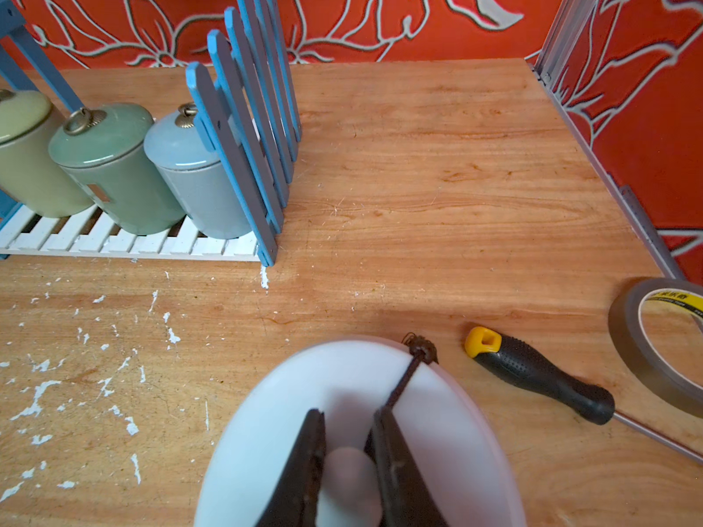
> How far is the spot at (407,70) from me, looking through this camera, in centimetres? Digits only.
49.3
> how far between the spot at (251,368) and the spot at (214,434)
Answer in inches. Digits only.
1.9
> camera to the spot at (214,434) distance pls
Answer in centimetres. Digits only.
21.7
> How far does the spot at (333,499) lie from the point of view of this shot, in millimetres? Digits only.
62
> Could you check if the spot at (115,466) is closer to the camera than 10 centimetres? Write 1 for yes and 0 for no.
0
